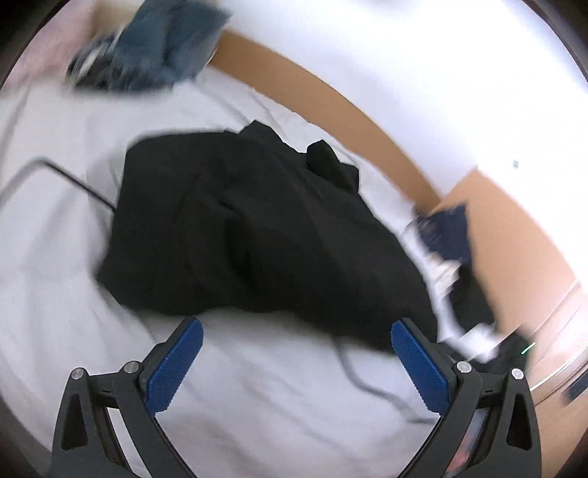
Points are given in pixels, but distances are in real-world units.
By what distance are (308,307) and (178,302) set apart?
0.091 m

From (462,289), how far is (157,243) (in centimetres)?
71.2

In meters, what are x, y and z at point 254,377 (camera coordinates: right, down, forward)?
(-0.027, 0.085, 0.134)

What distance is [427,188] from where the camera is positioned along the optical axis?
3.731ft

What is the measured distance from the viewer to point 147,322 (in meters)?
0.112

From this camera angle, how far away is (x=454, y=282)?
0.582m

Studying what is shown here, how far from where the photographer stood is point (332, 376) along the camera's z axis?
6.70 inches

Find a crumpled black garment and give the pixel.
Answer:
(250, 235)

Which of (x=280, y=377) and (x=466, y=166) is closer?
(x=280, y=377)

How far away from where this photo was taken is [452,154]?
0.986 m

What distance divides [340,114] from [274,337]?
1.059 meters

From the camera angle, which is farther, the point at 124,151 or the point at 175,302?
the point at 124,151

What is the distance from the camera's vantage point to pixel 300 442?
0.366 feet

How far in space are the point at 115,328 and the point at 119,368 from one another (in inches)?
0.94

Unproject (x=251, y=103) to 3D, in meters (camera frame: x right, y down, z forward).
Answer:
(-0.134, -0.453, 0.580)

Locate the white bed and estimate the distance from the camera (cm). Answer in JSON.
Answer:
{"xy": [257, 396], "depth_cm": 12.4}

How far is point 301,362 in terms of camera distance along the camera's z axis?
0.164 meters

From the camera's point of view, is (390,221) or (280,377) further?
(390,221)

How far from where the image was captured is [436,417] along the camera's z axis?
20.3 centimetres
